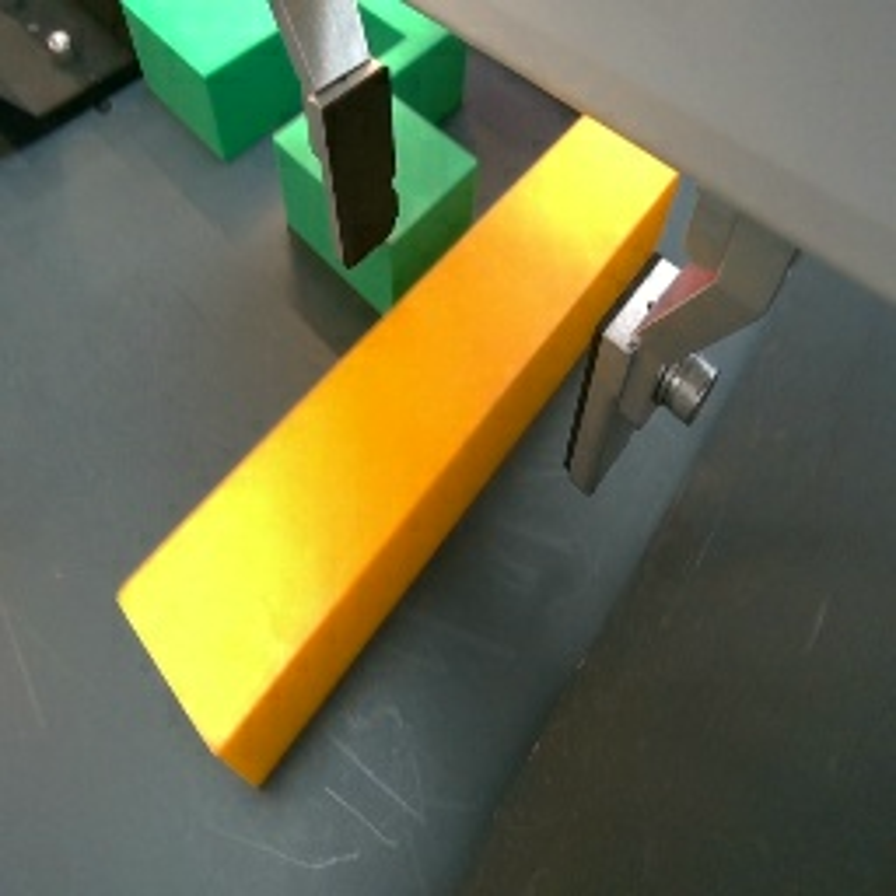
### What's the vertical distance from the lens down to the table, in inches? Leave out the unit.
6.0

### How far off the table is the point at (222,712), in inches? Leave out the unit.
1.4

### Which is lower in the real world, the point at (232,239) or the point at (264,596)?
point at (232,239)

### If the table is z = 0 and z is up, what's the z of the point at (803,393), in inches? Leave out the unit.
1.1

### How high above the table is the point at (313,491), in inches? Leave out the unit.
1.4

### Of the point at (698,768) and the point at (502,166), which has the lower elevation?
point at (502,166)

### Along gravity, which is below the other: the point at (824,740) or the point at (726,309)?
point at (824,740)

